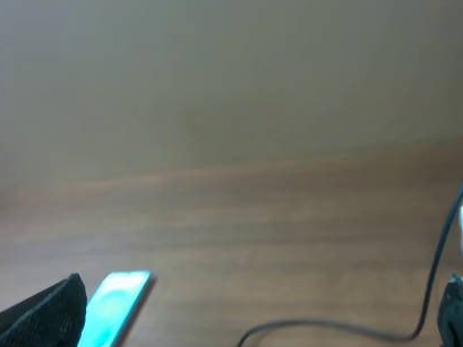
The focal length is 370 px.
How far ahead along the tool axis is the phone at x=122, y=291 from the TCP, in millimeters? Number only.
274
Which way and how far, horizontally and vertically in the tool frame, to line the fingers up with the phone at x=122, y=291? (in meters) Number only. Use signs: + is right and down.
(-0.176, 0.260)
